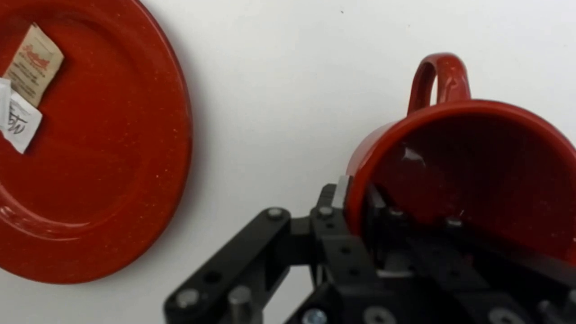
**Question:** Find the depth of point x=388, y=62. (in centimeters) Answer in a sentence.
**Answer:** The distance between the lens and point x=388, y=62 is 22.9 cm.

**Question:** Are the camera and point x=215, y=98 more than 20 cm apart? (Y/N)
**Answer:** Y

**Question:** Length of the straight line joining point x=270, y=14 and point x=334, y=154 (centimeters)? Answer in a sentence.
**Answer:** distance from point x=270, y=14 to point x=334, y=154 is roughly 11.2 cm

**Question:** Which one is closer to the lens, point x=270, y=14 or point x=54, y=228, in this image? Answer in a sentence.
**Answer:** Between point x=270, y=14 and point x=54, y=228, the one more in the foreground is point x=270, y=14.

**Question:** How far are point x=54, y=228 and point x=388, y=62 from each other (centimeters)? Answer in a sentence.
**Answer:** Taking depth into account, point x=54, y=228 and point x=388, y=62 are 30.9 cm apart.

**Question:** I'd like the distance from the camera to point x=523, y=213. (in centimeters) Answer in a sentence.
**Answer:** The picture puts point x=523, y=213 at a depth of 16.2 cm.

**Question:** please estimate depth for point x=334, y=154
(in centimeters) Answer in a sentence.
**Answer:** Point x=334, y=154 appears at a camera distance of 24.3 cm.

